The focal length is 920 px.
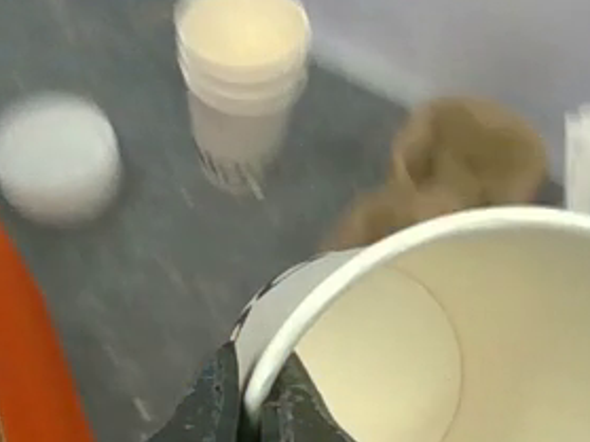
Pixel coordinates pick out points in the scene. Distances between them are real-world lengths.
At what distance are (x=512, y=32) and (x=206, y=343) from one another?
0.337 m

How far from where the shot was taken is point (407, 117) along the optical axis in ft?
2.561

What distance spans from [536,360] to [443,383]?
0.025 m

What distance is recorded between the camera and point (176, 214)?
2.292 feet

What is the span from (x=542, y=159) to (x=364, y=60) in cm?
20.5

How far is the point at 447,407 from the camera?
0.635 feet

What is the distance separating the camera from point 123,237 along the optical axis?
0.680 m

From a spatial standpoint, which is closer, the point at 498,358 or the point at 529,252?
the point at 529,252

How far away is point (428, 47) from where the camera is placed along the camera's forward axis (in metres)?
0.775

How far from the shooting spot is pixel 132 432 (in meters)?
0.595

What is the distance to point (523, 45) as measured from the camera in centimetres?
72.5

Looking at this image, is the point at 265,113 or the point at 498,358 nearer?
the point at 498,358

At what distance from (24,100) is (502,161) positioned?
38.4cm

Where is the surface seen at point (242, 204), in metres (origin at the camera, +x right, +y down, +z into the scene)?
(-0.042, -0.012, 0.710)

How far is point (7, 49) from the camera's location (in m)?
0.778

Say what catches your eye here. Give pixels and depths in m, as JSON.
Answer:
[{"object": "lidless cup", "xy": [555, 366], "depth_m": 0.169}]

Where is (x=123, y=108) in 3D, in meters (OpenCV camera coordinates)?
(-0.141, -0.091, 0.752)
